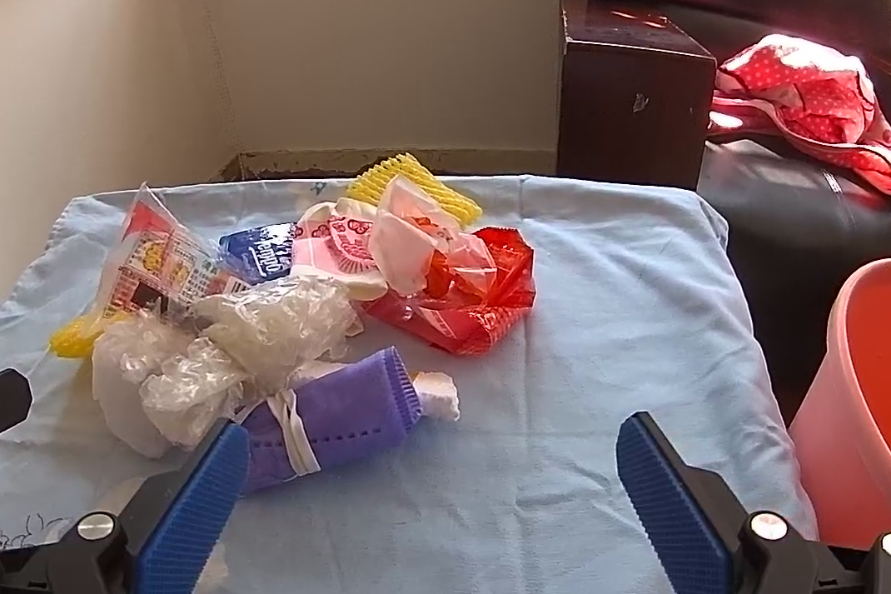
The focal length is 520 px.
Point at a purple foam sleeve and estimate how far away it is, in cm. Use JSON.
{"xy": [358, 412], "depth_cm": 19.1}
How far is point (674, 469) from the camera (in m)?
0.082
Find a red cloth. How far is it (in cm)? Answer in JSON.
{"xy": [798, 89], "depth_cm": 67.4}
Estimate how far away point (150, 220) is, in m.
0.213
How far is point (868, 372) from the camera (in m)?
0.258
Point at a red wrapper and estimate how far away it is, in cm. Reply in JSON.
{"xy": [455, 321], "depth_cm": 24.9}
